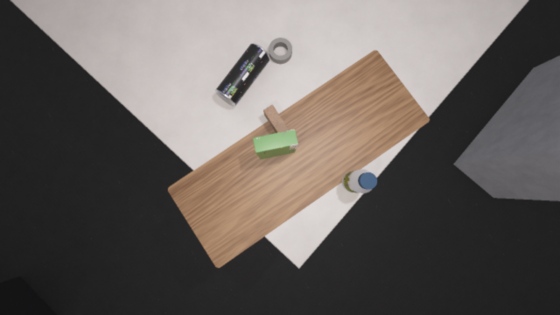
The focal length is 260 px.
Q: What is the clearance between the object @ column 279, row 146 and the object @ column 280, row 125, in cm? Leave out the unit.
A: 0.8
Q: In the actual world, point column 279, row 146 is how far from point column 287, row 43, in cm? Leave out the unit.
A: 26.7
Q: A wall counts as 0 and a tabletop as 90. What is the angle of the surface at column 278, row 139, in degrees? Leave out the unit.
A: 90
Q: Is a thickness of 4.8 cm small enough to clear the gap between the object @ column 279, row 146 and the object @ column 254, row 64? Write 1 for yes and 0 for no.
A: 1
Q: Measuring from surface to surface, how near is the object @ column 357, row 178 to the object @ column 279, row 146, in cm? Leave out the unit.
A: 11.7
